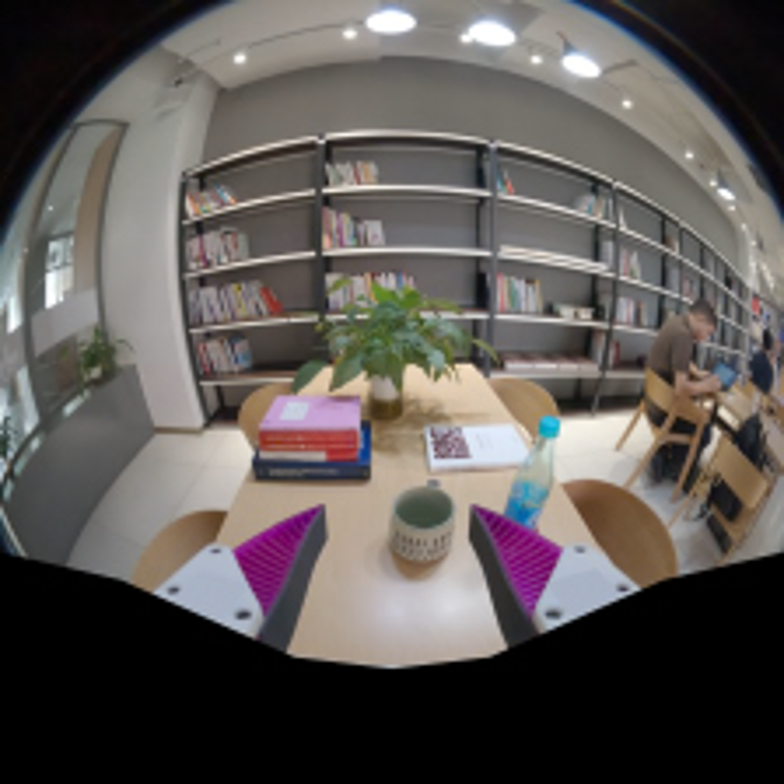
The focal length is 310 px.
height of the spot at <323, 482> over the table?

Its height is 0 mm.

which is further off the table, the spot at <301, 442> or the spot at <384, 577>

It's the spot at <301, 442>.

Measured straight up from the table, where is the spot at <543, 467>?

Its height is 165 mm.

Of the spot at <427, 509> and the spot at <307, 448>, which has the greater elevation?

It's the spot at <307, 448>.

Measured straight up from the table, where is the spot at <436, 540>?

Its height is 63 mm.

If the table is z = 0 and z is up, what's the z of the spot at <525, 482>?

Its height is 137 mm.

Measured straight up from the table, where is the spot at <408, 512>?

It's 46 mm up.

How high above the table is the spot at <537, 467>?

Its height is 164 mm.

